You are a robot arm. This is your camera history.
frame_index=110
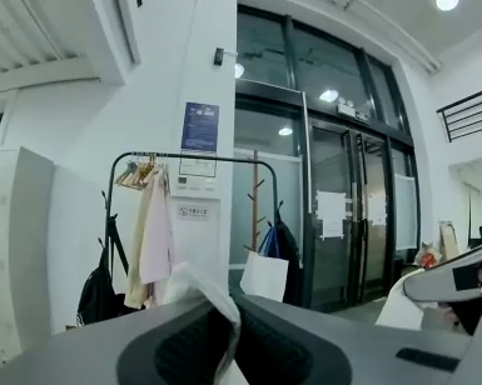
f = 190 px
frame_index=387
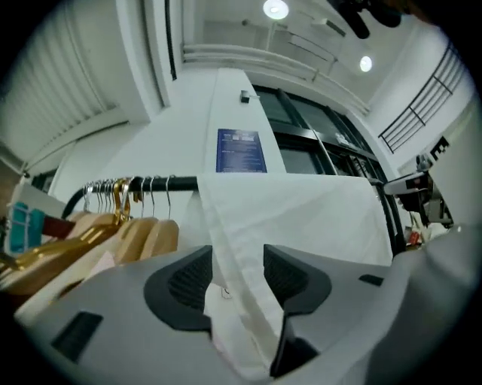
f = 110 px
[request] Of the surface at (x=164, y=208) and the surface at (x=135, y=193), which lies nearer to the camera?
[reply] The closer one is the surface at (x=135, y=193).
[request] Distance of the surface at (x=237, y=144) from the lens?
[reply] Around 0.73 meters.
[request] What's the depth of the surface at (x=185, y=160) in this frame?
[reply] About 0.63 meters from the camera.
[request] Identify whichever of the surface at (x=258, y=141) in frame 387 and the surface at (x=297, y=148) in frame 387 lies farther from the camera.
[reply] The surface at (x=297, y=148) in frame 387 sits farther back.
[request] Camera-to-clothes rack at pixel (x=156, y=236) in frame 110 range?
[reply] It's 0.81 meters away.
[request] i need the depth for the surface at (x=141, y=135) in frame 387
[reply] Roughly 0.69 meters from the viewpoint.
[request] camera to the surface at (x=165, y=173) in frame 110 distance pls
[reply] Close to 1.09 meters.
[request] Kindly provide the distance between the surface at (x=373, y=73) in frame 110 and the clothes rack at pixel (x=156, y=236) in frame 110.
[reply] roughly 4.49 meters
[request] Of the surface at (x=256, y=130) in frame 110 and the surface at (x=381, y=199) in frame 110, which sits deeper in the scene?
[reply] The surface at (x=381, y=199) in frame 110 is the farther one.
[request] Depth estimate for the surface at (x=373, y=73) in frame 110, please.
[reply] Maybe 3.00 meters.
